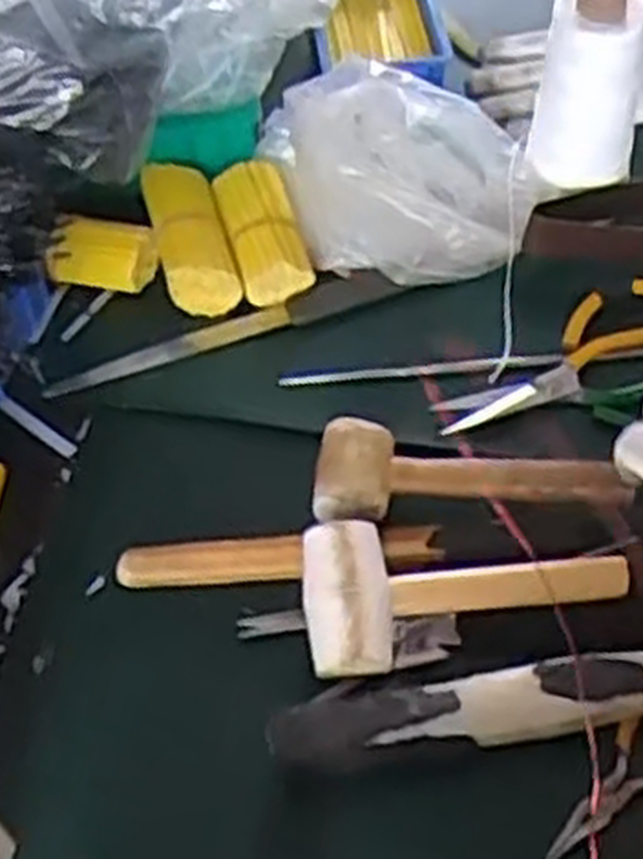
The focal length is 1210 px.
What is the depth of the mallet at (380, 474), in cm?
69.9
